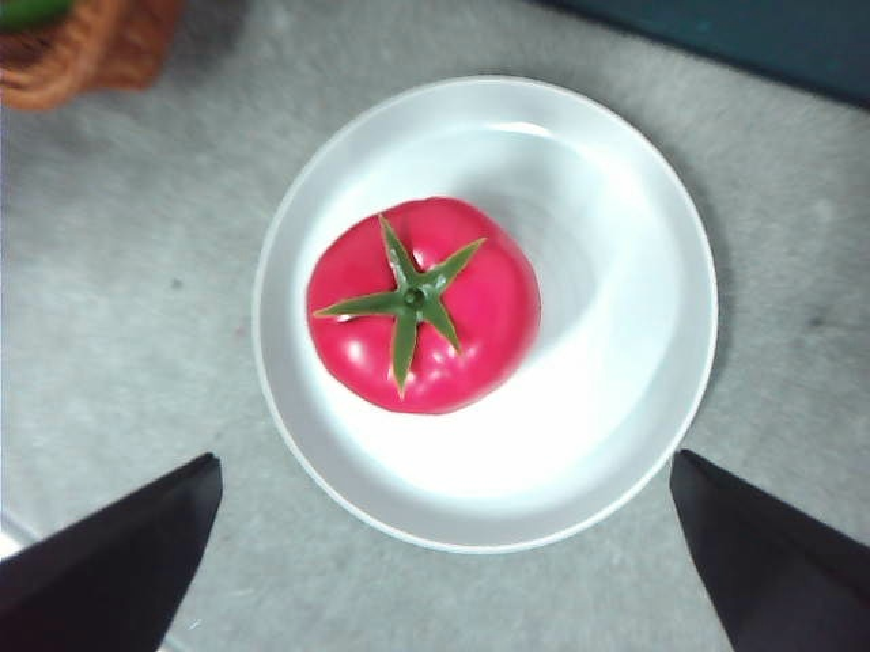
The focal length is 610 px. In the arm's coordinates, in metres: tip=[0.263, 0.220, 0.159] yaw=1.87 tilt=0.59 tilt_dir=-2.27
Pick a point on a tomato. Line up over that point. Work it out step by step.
Tomato: at (424, 298)
Going straight down, the gripper lands at: (554, 434)
Offset right in the picture: about -0.028 m
Offset up in the picture: about 0.045 m
Picture right, in the arm's axes = (cos(yaw), sin(yaw)) = (cos(1.87), sin(1.87)) = (-0.295, 0.956)
Picture up, in the arm's axes = (-sin(yaw), cos(yaw)) = (-0.956, -0.295)
Move = offset right * picture right + offset up * picture up = -0.028 * (-0.295, 0.956) + 0.045 * (-0.956, -0.295) = (-0.035, -0.040) m
Goal = tip + move = (0.263, 0.220) + (-0.035, -0.040) = (0.228, 0.180) m
Length of the move = sqrt((-0.035)^2 + (-0.040)^2) = 0.053 m
Lined up already (within 0.02 m)? 0.053 >= 0.02, so no
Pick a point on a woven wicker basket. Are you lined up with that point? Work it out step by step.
Woven wicker basket: at (110, 44)
Going straight down, the gripper lands at: (554, 434)
Offset right in the picture: about -0.173 m
Offset up in the picture: about 0.160 m
Picture right, in the arm's axes = (cos(yaw), sin(yaw)) = (cos(1.87), sin(1.87)) = (-0.295, 0.956)
Picture up, in the arm's axes = (-sin(yaw), cos(yaw)) = (-0.956, -0.295)
Move = offset right * picture right + offset up * picture up = -0.173 * (-0.295, 0.956) + 0.160 * (-0.956, -0.295) = (-0.102, -0.213) m
Goal = tip + move = (0.263, 0.220) + (-0.102, -0.213) = (0.161, 0.007) m
Length of the move = sqrt((-0.102)^2 + (-0.213)^2) = 0.236 m
Lined up (within 0.02 m)? 0.236 >= 0.02, so no
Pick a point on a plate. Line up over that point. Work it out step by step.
Plate: at (514, 472)
Going straight down, the gripper lands at: (554, 434)
Offset right in the picture: about -0.016 m
Offset up in the picture: about -0.015 m
Picture right, in the arm's axes = (cos(yaw), sin(yaw)) = (cos(1.87), sin(1.87)) = (-0.295, 0.956)
Picture up, in the arm's axes = (-sin(yaw), cos(yaw)) = (-0.956, -0.295)
Move = offset right * picture right + offset up * picture up = -0.016 * (-0.295, 0.956) + (-0.015) * (-0.956, -0.295) = (0.019, -0.011) m
Goal = tip + move = (0.263, 0.220) + (0.019, -0.011) = (0.282, 0.209) m
Length of the move = sqrt(0.019^2 + (-0.011)^2) = 0.022 m
Lined up already (within 0.02 m)? 0.022 >= 0.02, so no
